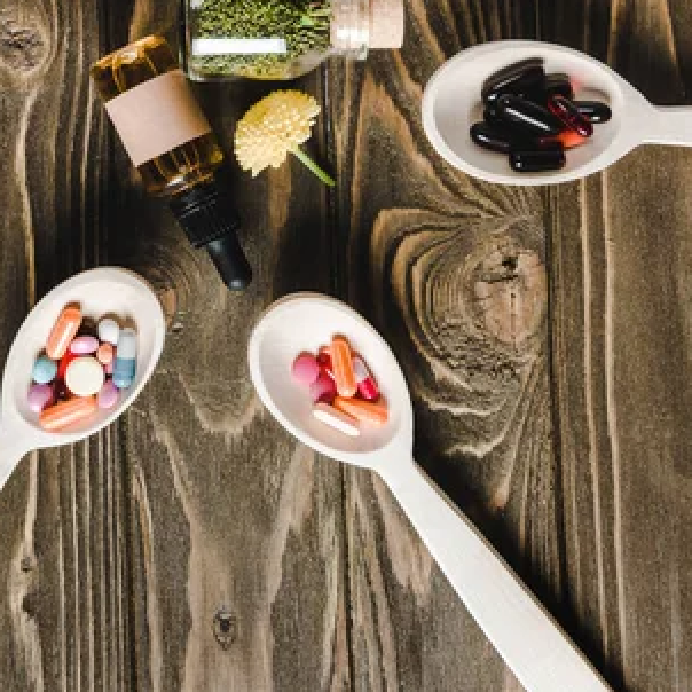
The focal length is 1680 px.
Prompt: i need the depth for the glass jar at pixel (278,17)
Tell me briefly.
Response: Around 604mm.

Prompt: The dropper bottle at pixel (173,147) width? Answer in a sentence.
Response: It measures about 31mm.

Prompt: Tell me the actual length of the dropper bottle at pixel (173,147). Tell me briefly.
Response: around 97mm

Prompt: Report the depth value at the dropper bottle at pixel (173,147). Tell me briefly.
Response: 603mm.

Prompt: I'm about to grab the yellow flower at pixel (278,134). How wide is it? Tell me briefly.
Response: 35mm wide.

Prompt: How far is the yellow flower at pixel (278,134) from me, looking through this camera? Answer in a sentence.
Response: The yellow flower at pixel (278,134) sits about 602mm away.

